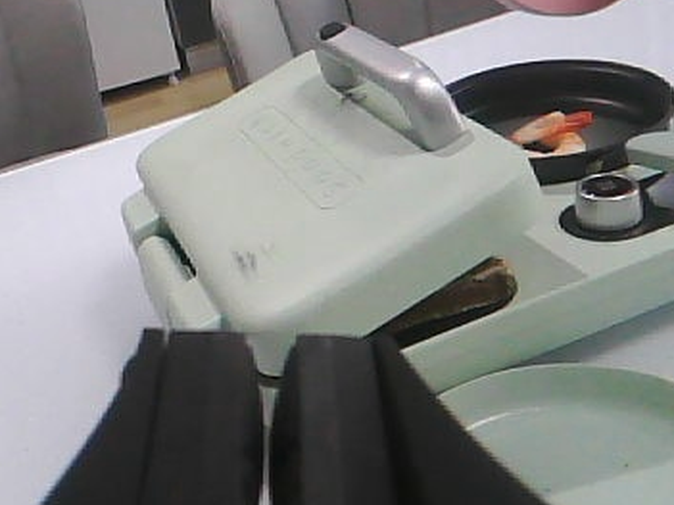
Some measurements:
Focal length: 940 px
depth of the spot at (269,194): 50.7 cm
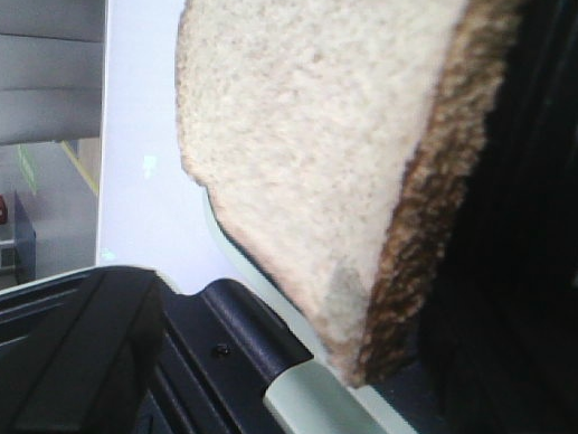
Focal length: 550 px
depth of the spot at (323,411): 15.7 cm
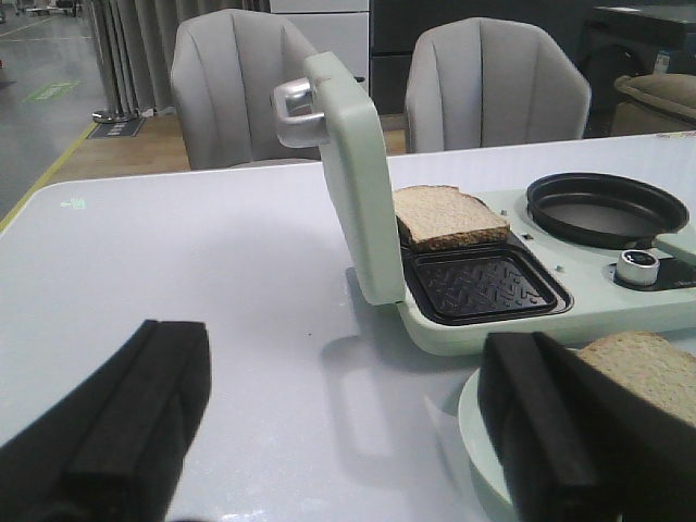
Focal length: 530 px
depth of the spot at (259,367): 48.5 cm
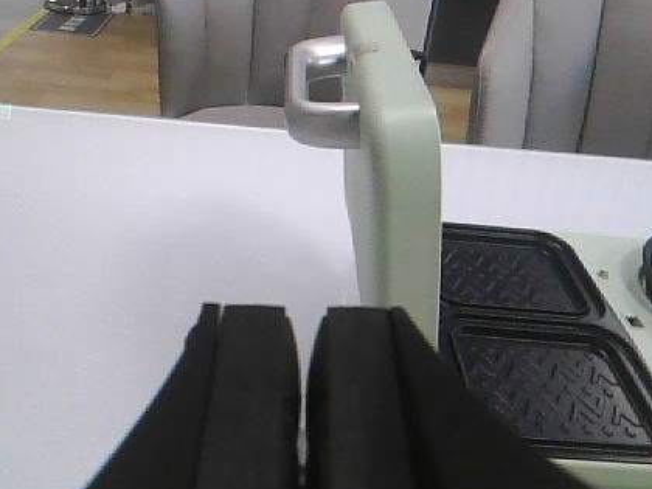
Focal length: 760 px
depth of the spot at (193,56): 161.3 cm
